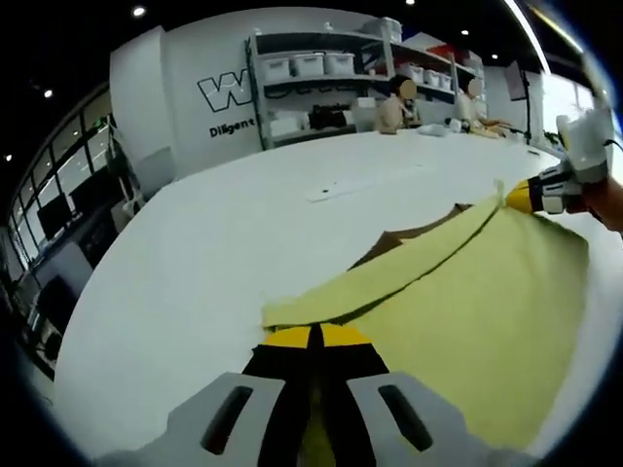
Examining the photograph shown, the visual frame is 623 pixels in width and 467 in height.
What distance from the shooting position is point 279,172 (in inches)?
17.84

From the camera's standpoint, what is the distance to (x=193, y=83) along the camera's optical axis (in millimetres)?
1522

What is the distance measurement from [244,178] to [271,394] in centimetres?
48.6

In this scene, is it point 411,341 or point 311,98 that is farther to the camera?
point 311,98

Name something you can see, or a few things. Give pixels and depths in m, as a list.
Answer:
- brown flat sheet [389, 241]: 0.179 m

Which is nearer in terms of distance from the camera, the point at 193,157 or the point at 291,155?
the point at 291,155

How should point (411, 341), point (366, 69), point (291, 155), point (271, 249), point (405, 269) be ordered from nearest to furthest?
point (411, 341)
point (405, 269)
point (271, 249)
point (291, 155)
point (366, 69)

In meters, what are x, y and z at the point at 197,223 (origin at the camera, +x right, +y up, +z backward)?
(-0.192, 0.017, -0.295)

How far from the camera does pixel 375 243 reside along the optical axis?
184 mm

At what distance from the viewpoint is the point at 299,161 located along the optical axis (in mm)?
522

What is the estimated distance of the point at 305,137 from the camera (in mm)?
2074

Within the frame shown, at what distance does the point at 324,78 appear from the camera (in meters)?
1.548

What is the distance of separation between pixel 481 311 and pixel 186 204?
1.676 feet

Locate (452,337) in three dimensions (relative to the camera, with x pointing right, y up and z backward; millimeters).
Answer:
(82, -63, -93)

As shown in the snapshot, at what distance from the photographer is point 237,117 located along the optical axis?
6.375 ft

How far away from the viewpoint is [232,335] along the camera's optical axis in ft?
0.411

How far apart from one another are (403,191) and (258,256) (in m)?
0.219

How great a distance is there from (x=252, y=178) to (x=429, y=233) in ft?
1.309
